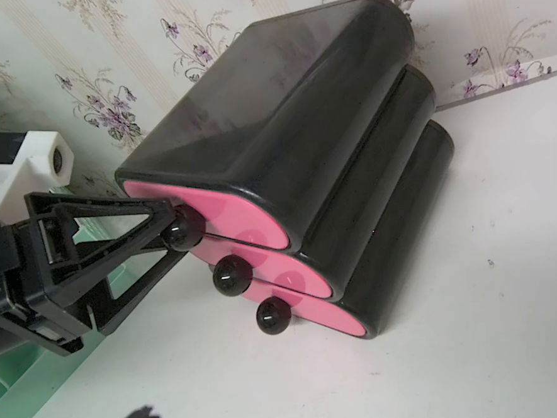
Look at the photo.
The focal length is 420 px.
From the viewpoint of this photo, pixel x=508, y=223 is 33.8 centimeters away.
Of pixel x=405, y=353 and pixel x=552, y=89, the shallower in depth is pixel x=405, y=353.
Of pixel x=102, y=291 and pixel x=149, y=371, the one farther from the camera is pixel x=149, y=371.
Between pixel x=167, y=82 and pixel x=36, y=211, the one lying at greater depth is pixel x=167, y=82.
